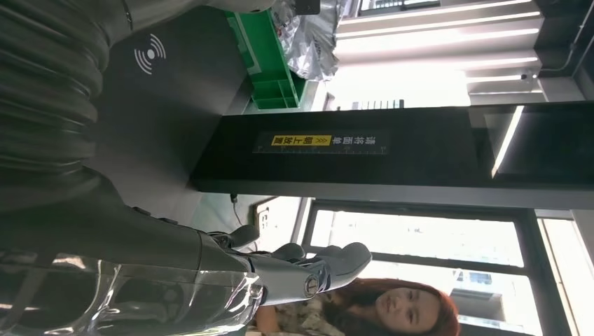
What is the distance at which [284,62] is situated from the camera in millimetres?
651
